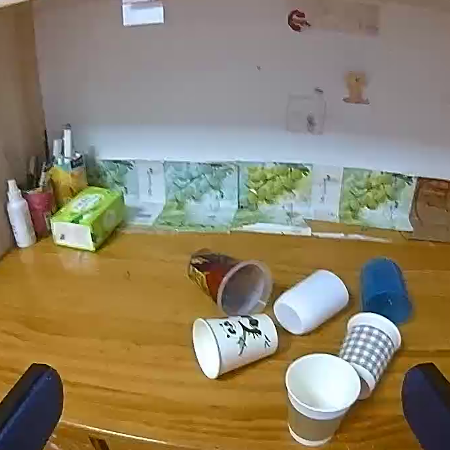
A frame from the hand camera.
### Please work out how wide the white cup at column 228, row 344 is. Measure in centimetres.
6.0 cm.

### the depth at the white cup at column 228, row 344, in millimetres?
446 mm.

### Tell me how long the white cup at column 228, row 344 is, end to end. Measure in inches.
3.9 in.

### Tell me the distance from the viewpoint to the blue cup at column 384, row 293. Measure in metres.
0.514 m.

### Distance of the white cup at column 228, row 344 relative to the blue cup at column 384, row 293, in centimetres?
22.3 cm.

